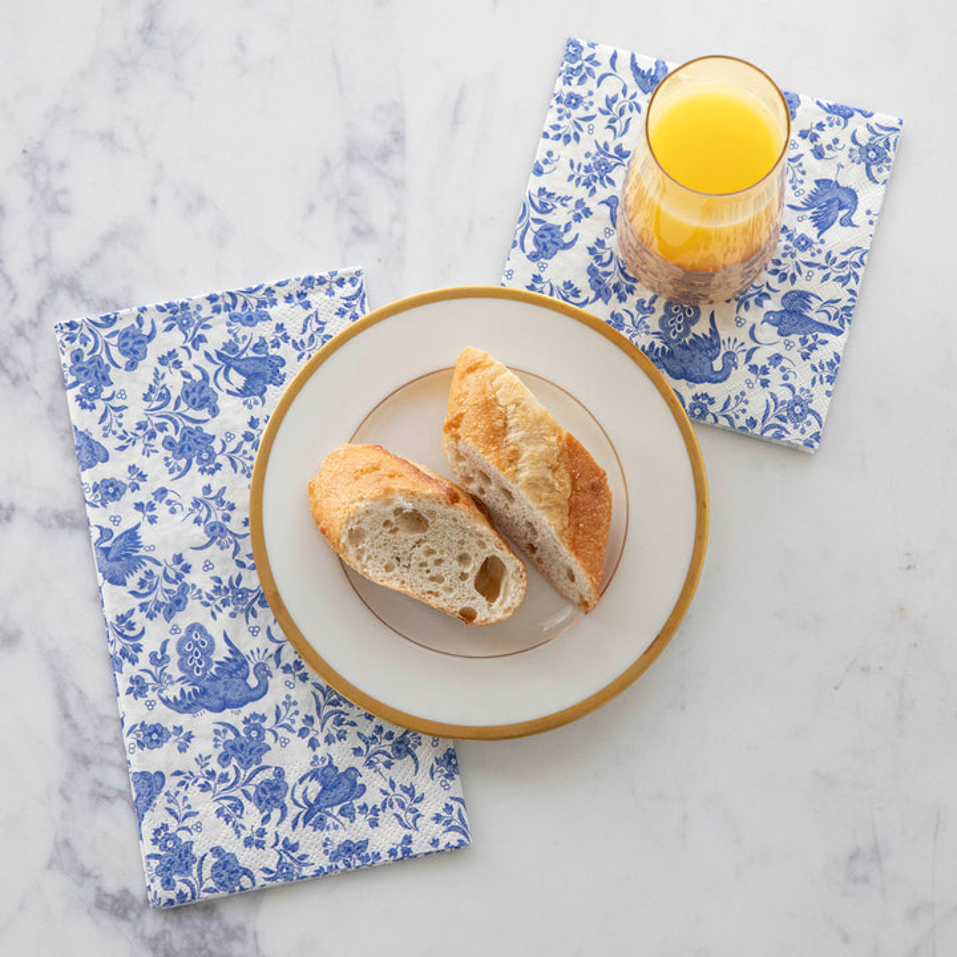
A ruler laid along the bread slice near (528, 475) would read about 9.5 cm.
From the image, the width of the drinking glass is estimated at 5.3 cm.
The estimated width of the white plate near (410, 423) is 16.3 cm.
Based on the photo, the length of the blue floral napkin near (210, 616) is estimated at 21.7 cm.
